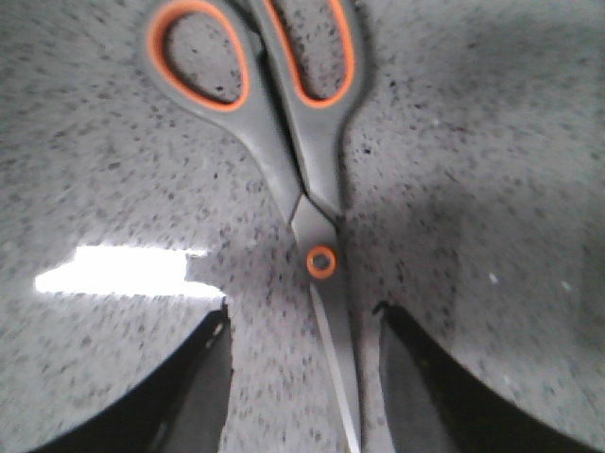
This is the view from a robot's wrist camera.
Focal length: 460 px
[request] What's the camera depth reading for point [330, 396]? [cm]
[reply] 18.4 cm
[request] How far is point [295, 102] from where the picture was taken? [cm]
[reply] 17.1 cm
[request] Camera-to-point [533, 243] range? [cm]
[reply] 18.6 cm
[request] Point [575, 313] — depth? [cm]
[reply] 18.8 cm
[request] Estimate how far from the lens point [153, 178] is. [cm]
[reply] 18.2 cm
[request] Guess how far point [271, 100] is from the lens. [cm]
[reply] 17.2 cm
